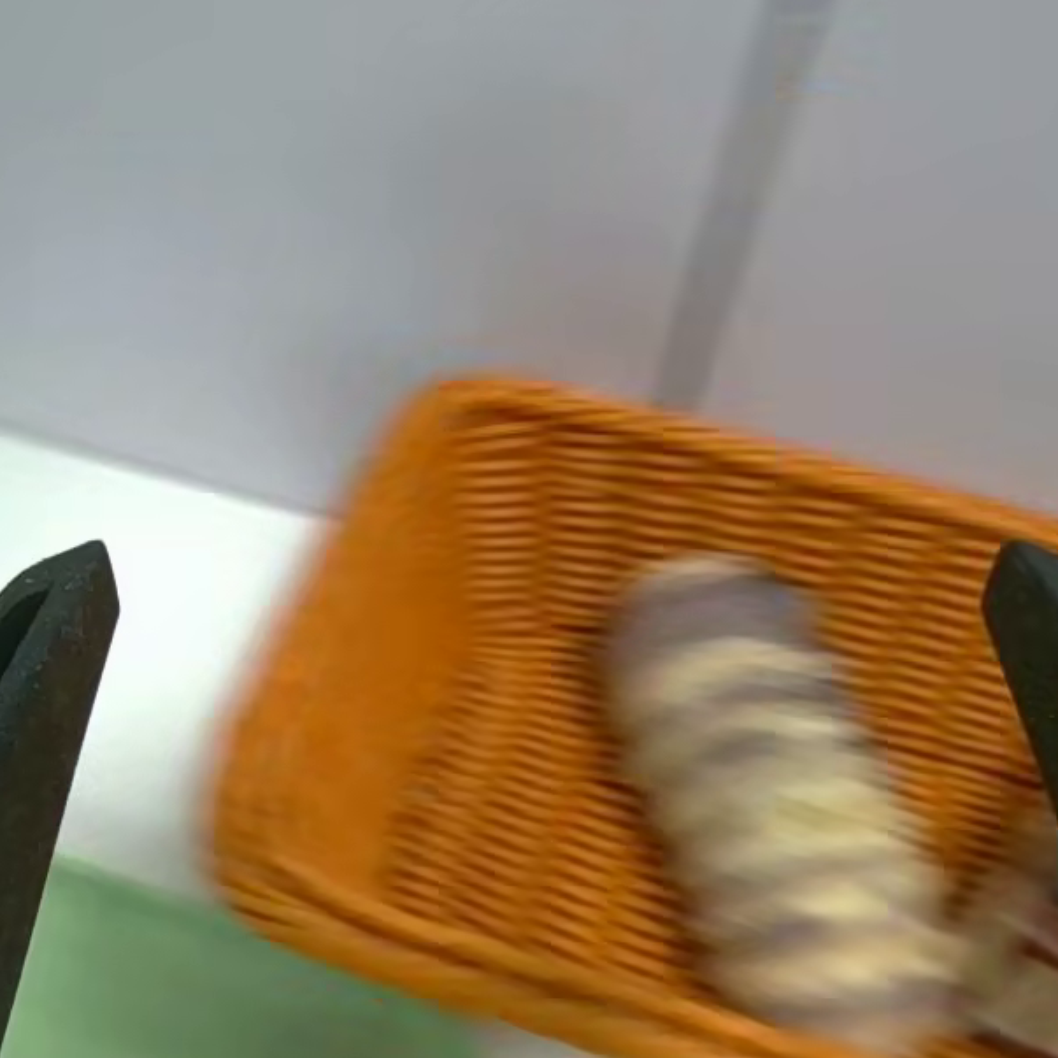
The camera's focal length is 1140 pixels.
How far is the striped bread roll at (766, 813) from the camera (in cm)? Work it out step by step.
Actual size ≈ 6.2 cm
Endpoints: (670, 852), (882, 768)
Size in pixels = sqrt((882 - 670)^2 + (852 - 768)^2) = 228 px
Depth = focal length * actual size / size in pixels = 1140 * 6.2 / 228 = 31.0 cm
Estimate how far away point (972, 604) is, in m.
0.35
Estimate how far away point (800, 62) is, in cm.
28.1
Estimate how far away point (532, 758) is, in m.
0.36
